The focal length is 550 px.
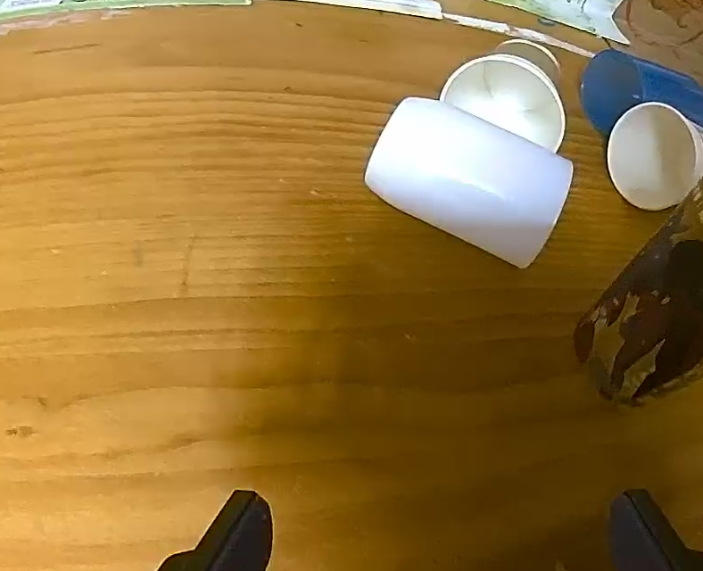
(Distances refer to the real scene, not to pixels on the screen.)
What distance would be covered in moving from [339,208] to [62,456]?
17.3cm

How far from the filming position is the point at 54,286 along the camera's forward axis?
0.224 m

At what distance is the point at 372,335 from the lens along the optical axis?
0.786ft

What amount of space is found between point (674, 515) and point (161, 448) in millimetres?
237

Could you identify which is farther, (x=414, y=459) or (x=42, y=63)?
(x=42, y=63)

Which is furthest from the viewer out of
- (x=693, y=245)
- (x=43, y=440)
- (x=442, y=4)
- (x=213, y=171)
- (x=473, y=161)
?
(x=442, y=4)

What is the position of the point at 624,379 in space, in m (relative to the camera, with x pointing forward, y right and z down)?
(0.217, 0.120, 0.040)

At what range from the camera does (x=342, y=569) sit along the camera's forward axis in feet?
0.603

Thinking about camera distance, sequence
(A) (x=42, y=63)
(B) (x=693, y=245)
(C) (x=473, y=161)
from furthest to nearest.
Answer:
(A) (x=42, y=63), (C) (x=473, y=161), (B) (x=693, y=245)

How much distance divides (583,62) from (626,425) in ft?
1.098

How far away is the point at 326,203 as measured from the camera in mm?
275

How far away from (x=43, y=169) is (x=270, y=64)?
153 mm

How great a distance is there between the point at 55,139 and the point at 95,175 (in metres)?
0.043

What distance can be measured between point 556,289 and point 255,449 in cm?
17.3

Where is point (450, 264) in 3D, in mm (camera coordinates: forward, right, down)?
(269, 49, -11)

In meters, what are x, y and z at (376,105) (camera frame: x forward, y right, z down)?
(0.326, 0.013, -0.111)

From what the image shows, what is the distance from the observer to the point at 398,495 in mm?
203

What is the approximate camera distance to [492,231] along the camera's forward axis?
0.245m

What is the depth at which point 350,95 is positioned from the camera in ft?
1.071

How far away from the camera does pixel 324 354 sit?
0.757ft

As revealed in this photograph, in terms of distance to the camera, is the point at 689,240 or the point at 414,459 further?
the point at 414,459

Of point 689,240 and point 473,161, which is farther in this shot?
point 473,161

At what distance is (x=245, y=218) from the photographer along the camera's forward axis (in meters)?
0.261
